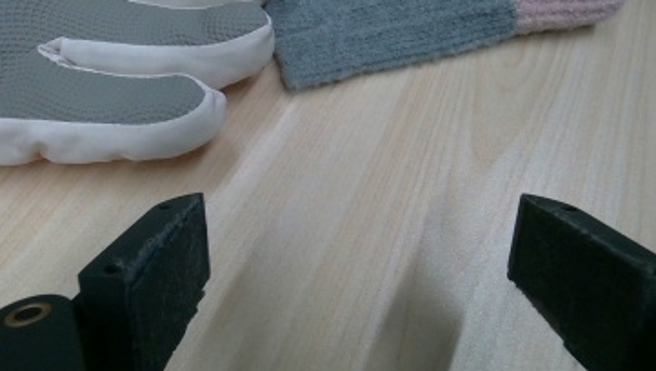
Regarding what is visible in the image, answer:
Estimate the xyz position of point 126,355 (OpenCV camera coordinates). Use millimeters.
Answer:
(-33, 28, 63)

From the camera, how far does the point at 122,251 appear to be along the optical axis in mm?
66

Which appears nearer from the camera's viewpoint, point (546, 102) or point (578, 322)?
point (578, 322)

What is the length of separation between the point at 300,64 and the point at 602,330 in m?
0.122

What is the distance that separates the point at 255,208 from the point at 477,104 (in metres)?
0.094

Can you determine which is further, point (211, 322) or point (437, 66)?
point (437, 66)

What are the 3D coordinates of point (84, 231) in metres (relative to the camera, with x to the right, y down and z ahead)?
(-0.076, 0.014, 0.121)

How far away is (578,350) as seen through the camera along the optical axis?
7.5 centimetres

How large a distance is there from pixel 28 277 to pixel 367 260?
101mm

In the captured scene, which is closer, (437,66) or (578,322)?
(578,322)

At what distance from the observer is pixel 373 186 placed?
5.33 inches

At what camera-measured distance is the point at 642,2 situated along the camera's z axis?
18.9 cm

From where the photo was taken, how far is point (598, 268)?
0.070m

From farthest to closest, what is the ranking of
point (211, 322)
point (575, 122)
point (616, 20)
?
point (616, 20) > point (575, 122) > point (211, 322)

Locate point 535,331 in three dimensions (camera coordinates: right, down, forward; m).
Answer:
(0.063, 0.044, 0.119)

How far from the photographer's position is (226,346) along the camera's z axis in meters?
0.110

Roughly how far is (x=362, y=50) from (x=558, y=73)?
0.275 feet

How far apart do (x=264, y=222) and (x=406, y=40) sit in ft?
0.302

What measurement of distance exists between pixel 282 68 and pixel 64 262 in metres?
0.097

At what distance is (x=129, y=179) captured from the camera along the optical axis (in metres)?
0.129

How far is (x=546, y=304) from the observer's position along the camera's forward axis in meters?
0.084

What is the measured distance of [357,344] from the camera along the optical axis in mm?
113

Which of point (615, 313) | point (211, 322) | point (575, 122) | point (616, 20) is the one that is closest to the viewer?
point (615, 313)
